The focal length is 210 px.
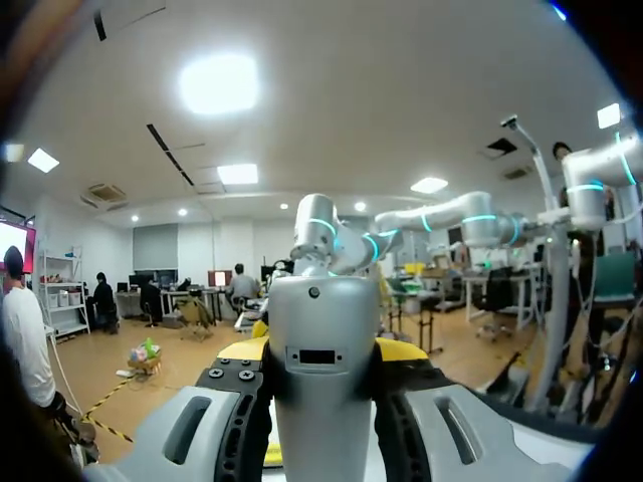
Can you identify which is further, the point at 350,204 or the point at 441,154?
the point at 350,204

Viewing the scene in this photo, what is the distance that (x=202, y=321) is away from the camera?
9.751 ft

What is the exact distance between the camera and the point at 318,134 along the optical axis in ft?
7.410

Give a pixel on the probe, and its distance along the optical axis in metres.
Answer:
(322, 382), 0.075 metres

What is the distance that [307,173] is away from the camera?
10.774ft

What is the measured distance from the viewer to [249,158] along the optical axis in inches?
101.87

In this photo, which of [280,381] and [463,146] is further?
[463,146]

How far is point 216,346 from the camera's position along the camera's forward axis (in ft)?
8.806

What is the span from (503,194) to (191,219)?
7.718 m

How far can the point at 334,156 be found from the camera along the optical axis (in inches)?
110.48

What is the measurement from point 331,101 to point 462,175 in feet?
10.047

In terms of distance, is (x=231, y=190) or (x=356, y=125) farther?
(x=231, y=190)

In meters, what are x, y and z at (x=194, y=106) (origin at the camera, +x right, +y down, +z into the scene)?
(-1.192, -1.278, 1.322)

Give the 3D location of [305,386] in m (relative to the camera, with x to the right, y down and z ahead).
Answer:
(-0.009, 0.058, 0.076)

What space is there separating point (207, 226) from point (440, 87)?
16.872 ft

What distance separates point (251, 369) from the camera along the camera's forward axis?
0.235 ft

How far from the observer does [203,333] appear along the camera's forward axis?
3195 mm

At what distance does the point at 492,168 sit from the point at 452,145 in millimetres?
1432
